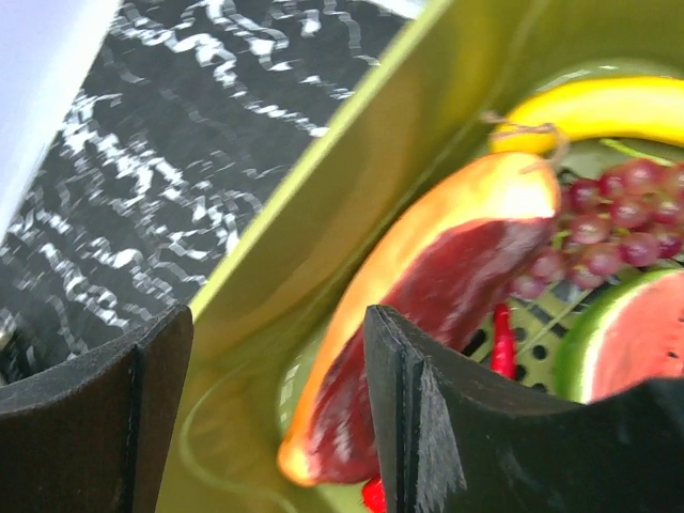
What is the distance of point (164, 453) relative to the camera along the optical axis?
0.113 meters

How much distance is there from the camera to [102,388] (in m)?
0.077

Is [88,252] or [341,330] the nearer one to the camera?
[341,330]

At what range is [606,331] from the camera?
0.810 feet

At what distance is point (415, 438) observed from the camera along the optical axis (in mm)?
87

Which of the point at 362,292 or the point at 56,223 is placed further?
the point at 56,223

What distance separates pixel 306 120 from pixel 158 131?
0.528 ft

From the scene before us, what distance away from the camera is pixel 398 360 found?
0.099 metres

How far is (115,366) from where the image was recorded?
0.287 ft

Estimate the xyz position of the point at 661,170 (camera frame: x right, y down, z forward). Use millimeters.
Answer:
(154, -42, 237)

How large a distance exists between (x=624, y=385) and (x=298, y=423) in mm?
193

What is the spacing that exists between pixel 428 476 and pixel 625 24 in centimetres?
26.5

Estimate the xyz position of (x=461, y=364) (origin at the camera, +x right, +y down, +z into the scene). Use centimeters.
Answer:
(2.4, 2.2, 9.6)

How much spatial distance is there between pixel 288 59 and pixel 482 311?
27.2cm

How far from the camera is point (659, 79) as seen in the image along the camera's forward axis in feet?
0.828

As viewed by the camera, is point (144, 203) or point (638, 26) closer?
point (638, 26)

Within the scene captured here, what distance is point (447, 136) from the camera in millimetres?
275

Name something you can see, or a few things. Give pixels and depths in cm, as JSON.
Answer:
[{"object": "watermelon slice", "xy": [634, 337], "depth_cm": 25.0}]
